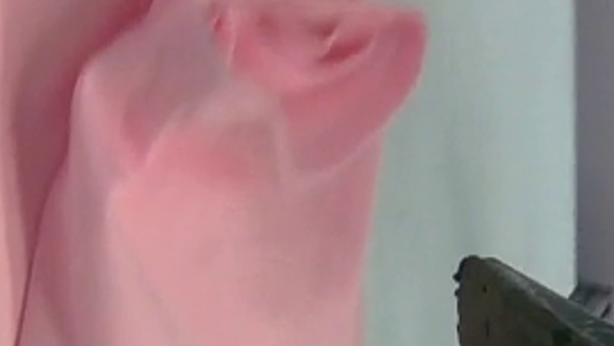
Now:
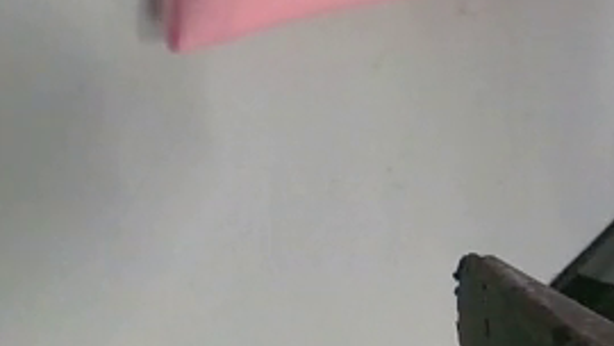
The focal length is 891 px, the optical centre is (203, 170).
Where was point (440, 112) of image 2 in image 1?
out of view
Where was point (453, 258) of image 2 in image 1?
out of view
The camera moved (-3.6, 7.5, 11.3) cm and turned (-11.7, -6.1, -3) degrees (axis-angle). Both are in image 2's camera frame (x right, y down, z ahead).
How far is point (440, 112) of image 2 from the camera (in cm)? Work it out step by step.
Match in image 1: out of view, so can't triangulate
Estimated depth: about 25.9 cm
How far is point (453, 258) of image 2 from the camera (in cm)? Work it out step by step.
Match in image 1: out of view, so can't triangulate
Estimated depth: about 29.0 cm
